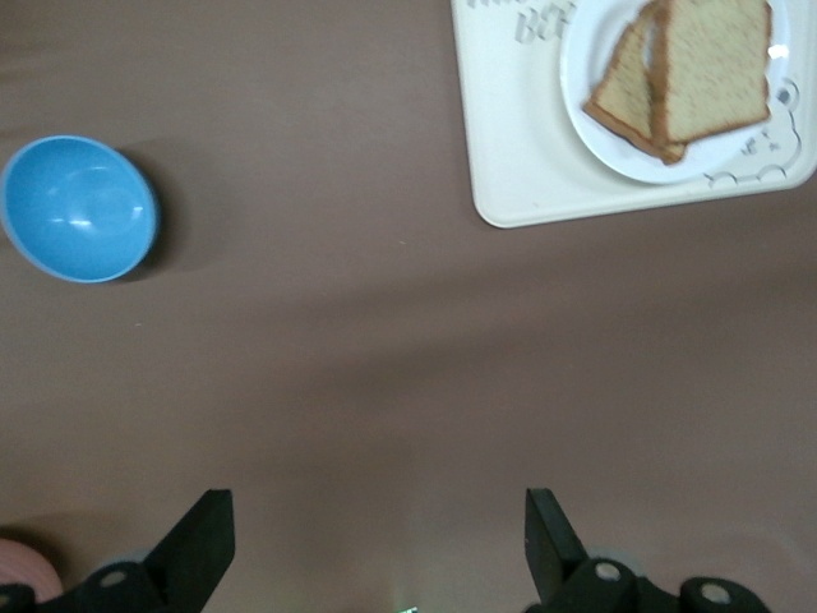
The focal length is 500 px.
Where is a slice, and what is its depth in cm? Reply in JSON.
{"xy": [710, 47], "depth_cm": 44.5}
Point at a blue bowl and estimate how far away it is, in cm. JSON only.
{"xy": [78, 210], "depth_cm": 49.0}
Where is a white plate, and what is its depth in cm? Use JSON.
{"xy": [600, 22], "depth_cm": 49.4}
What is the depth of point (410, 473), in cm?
59.5
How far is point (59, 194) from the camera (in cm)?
47.8
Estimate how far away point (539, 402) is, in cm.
58.3
